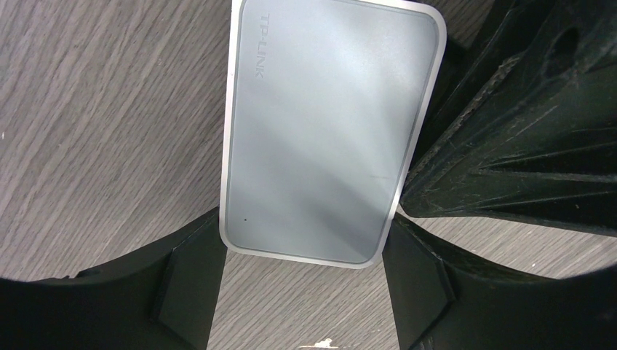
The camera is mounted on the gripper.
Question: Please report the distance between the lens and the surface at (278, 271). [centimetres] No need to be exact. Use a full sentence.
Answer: The estimated depth of the surface at (278, 271) from the camera is 17 centimetres.

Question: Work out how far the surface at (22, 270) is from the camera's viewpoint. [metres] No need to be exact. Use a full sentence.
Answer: In this image, the depth of the surface at (22, 270) is roughly 0.16 metres.

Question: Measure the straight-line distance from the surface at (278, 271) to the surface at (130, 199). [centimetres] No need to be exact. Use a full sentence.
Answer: The surface at (278, 271) and the surface at (130, 199) are 8 centimetres apart.

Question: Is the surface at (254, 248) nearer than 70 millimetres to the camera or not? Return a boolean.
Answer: False

